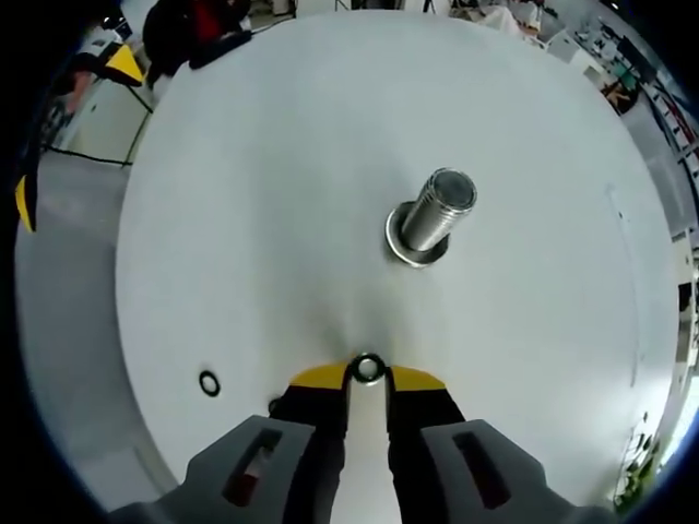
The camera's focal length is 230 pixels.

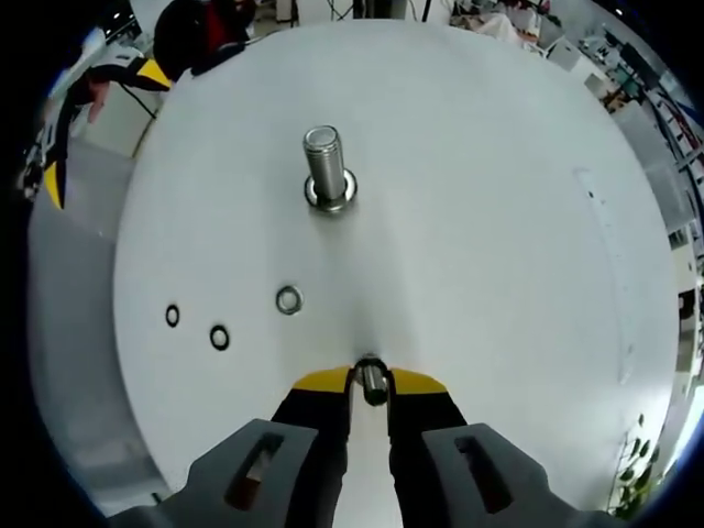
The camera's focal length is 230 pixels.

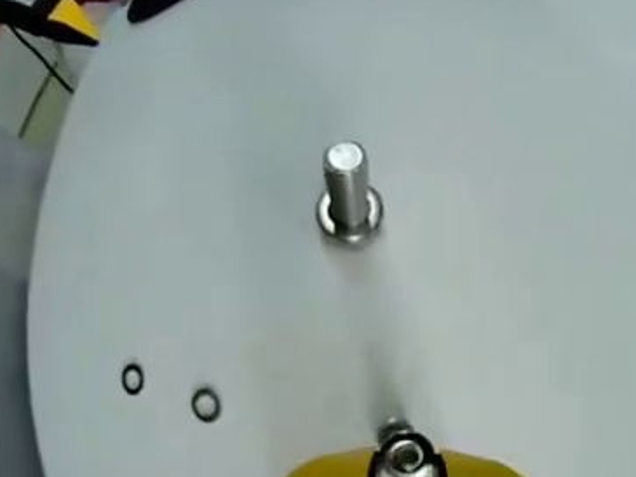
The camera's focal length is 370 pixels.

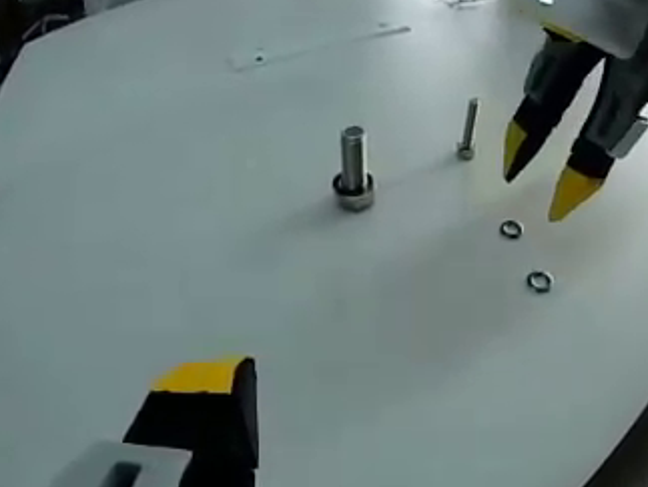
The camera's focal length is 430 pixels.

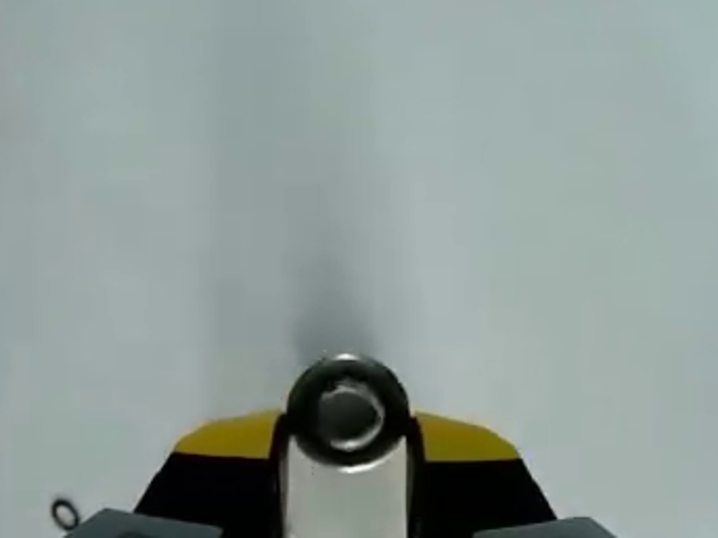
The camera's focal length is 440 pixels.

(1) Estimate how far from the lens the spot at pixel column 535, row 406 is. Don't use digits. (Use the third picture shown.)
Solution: one hundred fifty-six millimetres
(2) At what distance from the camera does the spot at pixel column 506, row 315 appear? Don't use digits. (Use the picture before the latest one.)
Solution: two hundred fifty-nine millimetres
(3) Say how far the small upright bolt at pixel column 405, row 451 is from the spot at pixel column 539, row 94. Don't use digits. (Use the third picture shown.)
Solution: two hundred seventy-six millimetres
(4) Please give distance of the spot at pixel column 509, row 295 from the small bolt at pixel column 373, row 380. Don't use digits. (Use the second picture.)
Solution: one hundred eighteen millimetres
